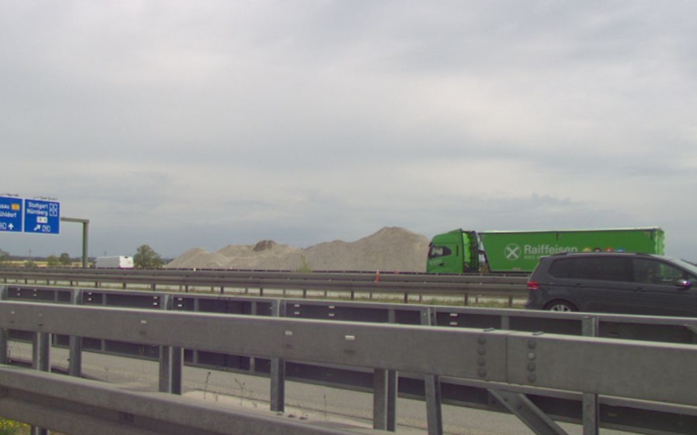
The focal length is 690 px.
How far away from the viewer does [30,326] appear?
14.7 meters

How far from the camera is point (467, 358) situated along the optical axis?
1075 centimetres

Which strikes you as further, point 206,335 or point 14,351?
point 206,335

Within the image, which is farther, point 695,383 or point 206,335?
point 206,335

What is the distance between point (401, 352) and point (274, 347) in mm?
2064

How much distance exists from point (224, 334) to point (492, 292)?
5.95m

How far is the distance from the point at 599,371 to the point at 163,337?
24.6 feet

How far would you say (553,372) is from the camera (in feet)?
31.4

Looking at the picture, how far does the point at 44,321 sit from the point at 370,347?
865 centimetres

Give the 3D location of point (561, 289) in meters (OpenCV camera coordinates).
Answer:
(4.23, 1.45, 15.10)

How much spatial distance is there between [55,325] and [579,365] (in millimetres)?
10757

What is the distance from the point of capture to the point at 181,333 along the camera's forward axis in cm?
1386

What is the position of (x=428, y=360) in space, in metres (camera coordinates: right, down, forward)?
(1.13, 2.04, 10.41)

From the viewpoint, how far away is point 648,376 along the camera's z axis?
9.38 metres

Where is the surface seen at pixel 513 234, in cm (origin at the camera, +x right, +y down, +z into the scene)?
(975, 106, 4474)

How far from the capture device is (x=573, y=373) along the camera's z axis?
31.6ft

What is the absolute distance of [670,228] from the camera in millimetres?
40661

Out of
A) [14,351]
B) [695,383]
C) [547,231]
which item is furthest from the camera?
[547,231]

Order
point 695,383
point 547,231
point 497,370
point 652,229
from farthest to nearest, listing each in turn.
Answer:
point 547,231
point 652,229
point 497,370
point 695,383

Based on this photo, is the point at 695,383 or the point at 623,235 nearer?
the point at 695,383

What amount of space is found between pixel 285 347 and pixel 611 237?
34.0m

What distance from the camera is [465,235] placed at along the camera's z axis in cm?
4640

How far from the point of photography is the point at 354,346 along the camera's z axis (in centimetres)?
1203
